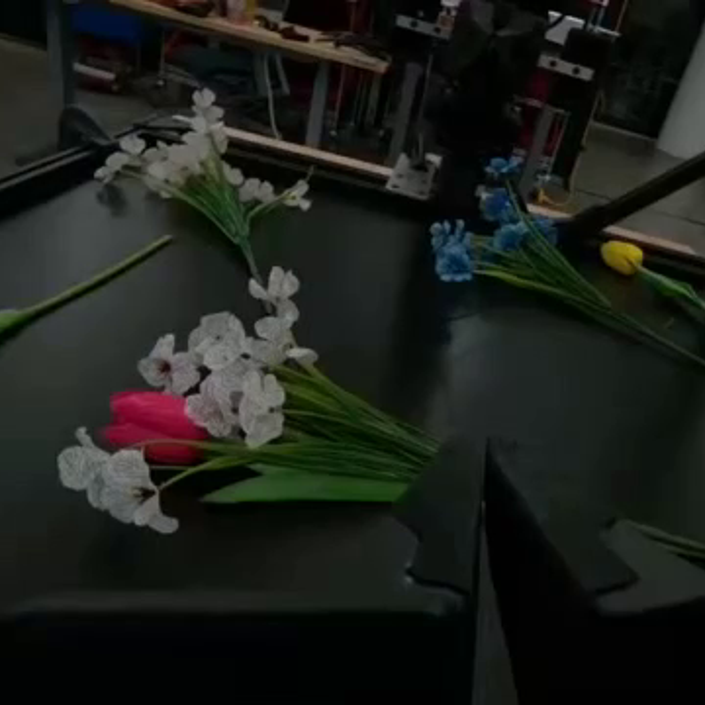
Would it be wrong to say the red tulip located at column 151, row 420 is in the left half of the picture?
no
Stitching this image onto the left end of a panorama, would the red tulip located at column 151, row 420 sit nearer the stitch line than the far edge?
no
